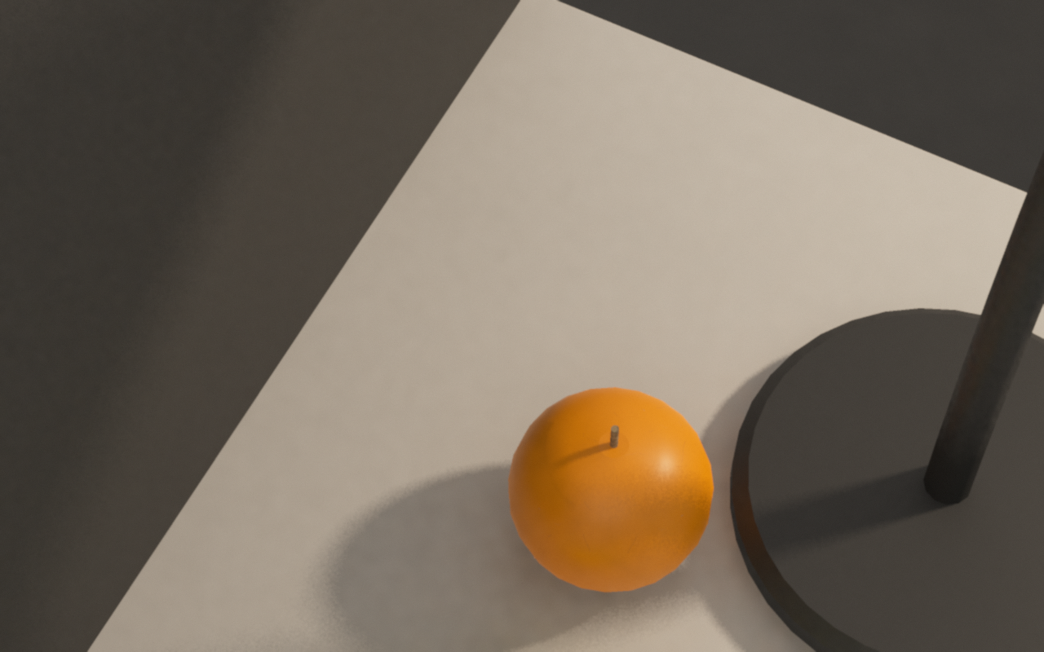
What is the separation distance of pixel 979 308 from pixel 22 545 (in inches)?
13.41

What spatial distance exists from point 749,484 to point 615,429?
0.227ft

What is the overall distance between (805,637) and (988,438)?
0.086 m

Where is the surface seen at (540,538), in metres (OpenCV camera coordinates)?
(0.006, 0.065, 0.716)

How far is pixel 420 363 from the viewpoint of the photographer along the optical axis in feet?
2.602

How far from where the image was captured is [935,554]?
73.7 centimetres

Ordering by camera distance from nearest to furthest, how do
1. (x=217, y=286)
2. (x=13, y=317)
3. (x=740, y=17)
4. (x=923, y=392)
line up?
(x=13, y=317)
(x=217, y=286)
(x=923, y=392)
(x=740, y=17)

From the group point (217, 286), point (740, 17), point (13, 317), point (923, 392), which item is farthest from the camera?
point (740, 17)

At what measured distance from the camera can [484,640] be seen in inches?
29.16

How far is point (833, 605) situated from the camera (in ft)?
2.387

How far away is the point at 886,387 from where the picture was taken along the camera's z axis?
76.8cm

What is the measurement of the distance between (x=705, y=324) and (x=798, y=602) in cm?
11.5

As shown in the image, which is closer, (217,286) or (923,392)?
(217,286)

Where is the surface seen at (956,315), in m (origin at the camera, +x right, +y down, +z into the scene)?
(0.146, -0.003, 0.782)

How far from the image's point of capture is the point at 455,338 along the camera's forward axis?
2.618ft

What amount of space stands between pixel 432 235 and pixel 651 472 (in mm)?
154

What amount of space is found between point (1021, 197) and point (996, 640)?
181mm

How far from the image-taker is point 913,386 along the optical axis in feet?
2.520

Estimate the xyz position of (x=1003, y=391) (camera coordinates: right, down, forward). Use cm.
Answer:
(14.2, 1.9, 68.6)

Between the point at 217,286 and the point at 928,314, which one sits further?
the point at 928,314

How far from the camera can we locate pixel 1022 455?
755mm

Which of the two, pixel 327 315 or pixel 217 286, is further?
pixel 327 315

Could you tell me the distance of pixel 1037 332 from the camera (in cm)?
80.0
